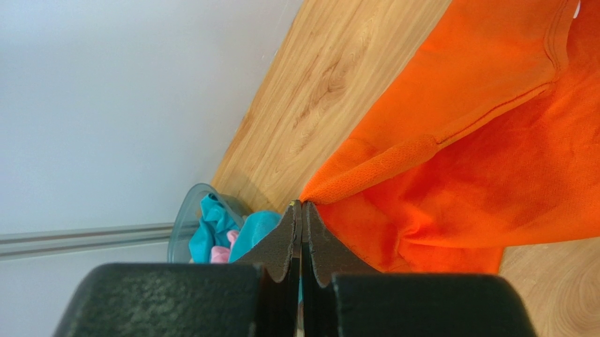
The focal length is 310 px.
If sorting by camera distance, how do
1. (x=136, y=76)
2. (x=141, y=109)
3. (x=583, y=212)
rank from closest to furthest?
(x=583, y=212), (x=136, y=76), (x=141, y=109)

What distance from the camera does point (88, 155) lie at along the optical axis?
0.485 metres

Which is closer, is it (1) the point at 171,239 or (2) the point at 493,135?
(2) the point at 493,135

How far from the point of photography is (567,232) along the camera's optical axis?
0.262m

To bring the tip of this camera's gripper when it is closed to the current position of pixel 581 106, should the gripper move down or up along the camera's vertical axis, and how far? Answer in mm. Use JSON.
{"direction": "up", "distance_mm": 76}

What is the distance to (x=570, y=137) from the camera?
26.6 centimetres

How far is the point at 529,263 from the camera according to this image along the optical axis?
288mm

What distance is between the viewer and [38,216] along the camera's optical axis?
50.6 cm

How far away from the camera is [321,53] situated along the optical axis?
18.90 inches

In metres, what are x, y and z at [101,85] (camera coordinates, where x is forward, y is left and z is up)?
(0.428, 0.288, 0.122)

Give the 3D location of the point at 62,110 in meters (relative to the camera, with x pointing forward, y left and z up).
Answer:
(0.421, 0.338, 0.086)

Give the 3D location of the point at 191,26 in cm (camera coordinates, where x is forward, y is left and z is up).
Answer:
(44.2, 16.5, 21.3)

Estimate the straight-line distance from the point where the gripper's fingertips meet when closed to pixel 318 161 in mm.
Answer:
327

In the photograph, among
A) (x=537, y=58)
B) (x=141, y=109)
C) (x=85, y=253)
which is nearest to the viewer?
(x=537, y=58)

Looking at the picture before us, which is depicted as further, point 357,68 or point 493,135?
point 357,68

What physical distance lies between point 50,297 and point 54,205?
0.497 feet

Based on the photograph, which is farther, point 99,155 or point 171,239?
point 171,239

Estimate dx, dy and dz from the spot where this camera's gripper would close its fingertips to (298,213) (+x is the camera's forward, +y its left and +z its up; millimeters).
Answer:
(-26, 1, 2)

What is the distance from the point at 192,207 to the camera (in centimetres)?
58.1

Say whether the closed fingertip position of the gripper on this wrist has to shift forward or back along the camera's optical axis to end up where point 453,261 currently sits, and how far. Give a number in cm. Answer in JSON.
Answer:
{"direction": "forward", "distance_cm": 15.0}

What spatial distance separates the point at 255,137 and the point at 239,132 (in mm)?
55

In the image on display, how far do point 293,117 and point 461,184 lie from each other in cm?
29.8

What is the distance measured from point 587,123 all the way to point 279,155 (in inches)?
15.64

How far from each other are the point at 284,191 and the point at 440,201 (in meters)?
0.277

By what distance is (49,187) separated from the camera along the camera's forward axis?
483mm

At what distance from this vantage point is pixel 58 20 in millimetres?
356

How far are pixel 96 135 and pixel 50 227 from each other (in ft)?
0.684
